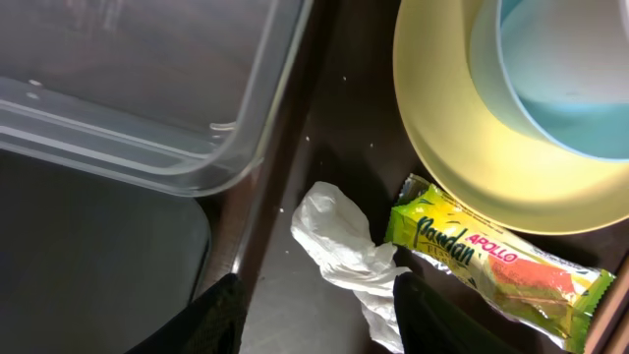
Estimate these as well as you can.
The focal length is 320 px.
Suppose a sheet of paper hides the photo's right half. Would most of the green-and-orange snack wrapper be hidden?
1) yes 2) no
1) yes
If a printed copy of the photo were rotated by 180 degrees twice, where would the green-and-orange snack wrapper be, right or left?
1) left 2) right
2) right
